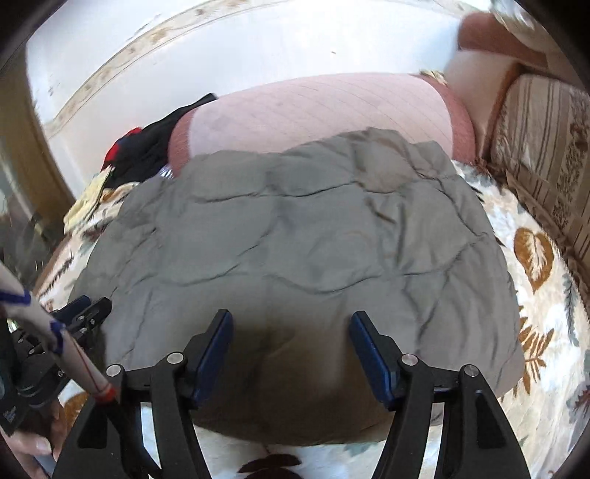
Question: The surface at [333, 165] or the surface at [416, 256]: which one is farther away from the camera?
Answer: surface at [333, 165]

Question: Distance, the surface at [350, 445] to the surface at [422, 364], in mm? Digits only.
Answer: 74

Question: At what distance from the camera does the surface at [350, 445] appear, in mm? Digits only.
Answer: 91

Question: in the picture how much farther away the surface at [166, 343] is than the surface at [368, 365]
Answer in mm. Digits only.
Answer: 46

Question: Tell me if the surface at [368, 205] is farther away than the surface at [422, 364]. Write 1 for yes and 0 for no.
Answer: 1

